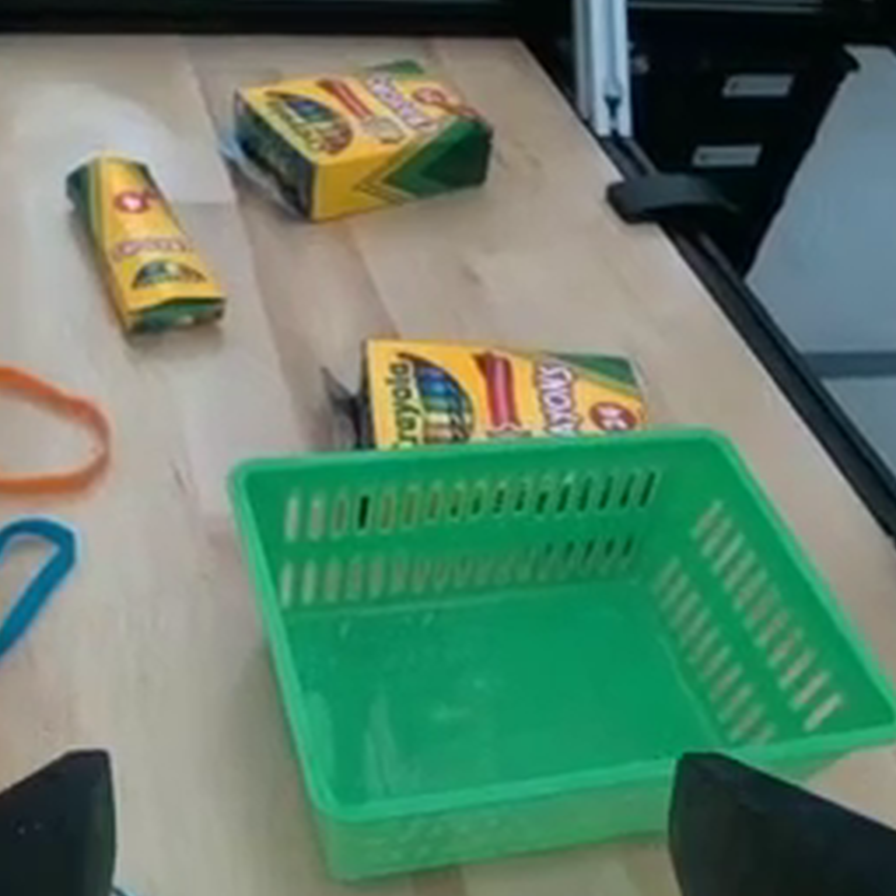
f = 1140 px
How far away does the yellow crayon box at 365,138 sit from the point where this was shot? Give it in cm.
About 49.7 cm.
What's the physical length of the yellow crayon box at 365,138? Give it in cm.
About 11.2 cm.
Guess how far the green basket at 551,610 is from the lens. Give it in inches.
About 14.2 in.
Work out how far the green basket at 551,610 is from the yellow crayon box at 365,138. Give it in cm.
About 25.4 cm.
